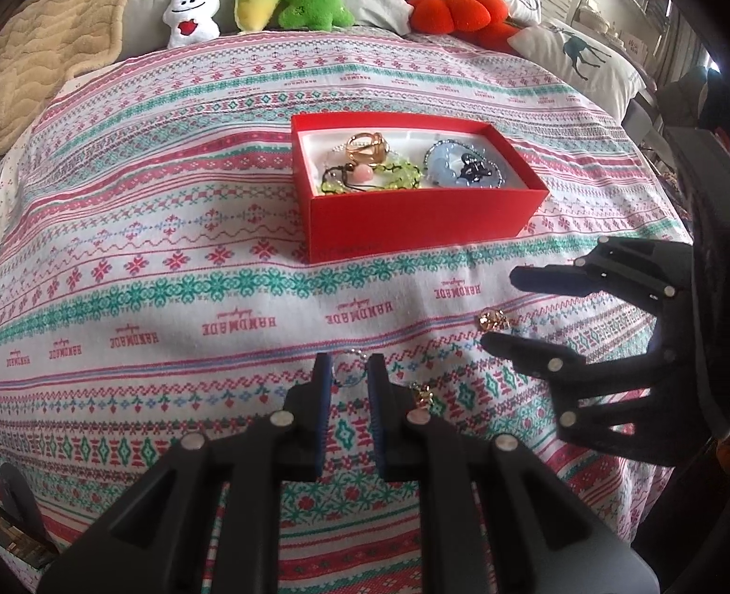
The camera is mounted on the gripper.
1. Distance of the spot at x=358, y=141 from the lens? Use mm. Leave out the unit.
180
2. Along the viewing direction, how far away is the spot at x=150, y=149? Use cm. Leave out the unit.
19.0
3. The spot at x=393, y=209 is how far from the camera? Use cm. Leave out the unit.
15.3
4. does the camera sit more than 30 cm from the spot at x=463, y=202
no
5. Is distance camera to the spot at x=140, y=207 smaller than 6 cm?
no
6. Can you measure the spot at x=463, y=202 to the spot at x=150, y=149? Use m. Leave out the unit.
0.274
